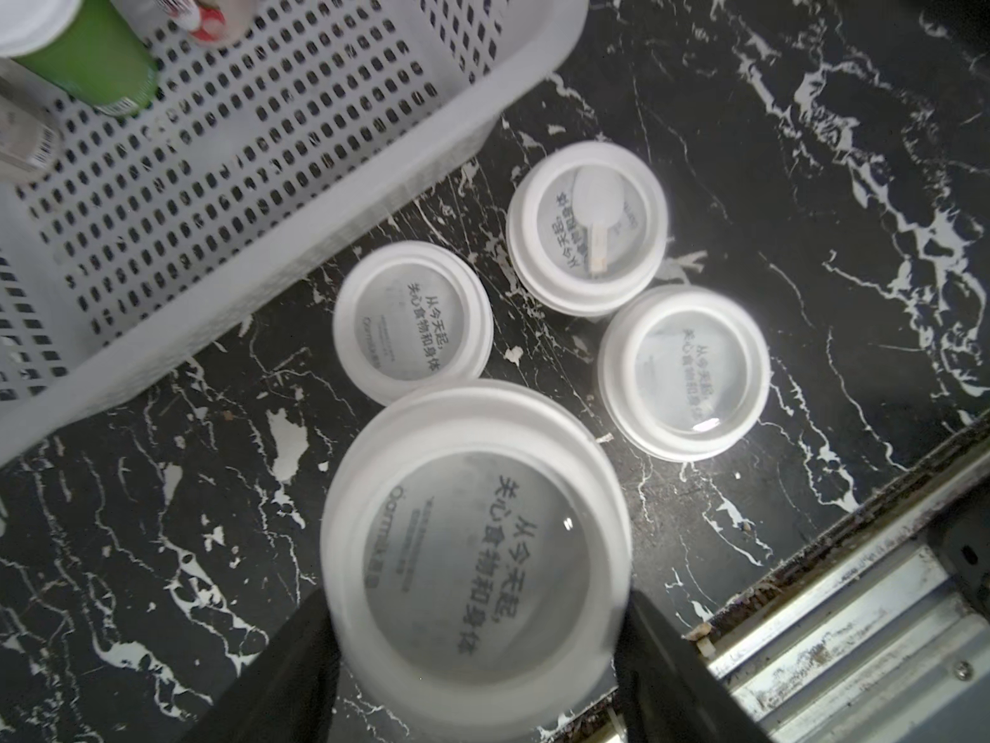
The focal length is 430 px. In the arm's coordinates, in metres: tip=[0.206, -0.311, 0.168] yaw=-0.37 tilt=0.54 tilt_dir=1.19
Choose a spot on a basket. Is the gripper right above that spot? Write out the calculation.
Basket: pixel (59, 287)
Going straight down, the gripper lands at: (480, 612)
Error right in the image ≈ -0.249 m
Error up in the image ≈ 0.111 m
Image right, in the arm's axes = (cos(yaw), sin(yaw)) = (cos(-0.37), sin(-0.37)) = (0.932, -0.362)
Image up, in the arm's axes = (-sin(yaw), cos(yaw)) = (0.362, 0.932)
Move = error right * image right + error up * image up = -0.249 * (0.932, -0.362) + 0.111 * (0.362, 0.932) = (-0.192, 0.194) m
New position = tip + move = (0.206, -0.311) + (-0.192, 0.194) = (0.014, -0.117) m
Length of the move = sqrt((-0.192)^2 + 0.194^2) = 0.273 m
Lined up (within 0.02 m)? 0.273 >= 0.02, so no
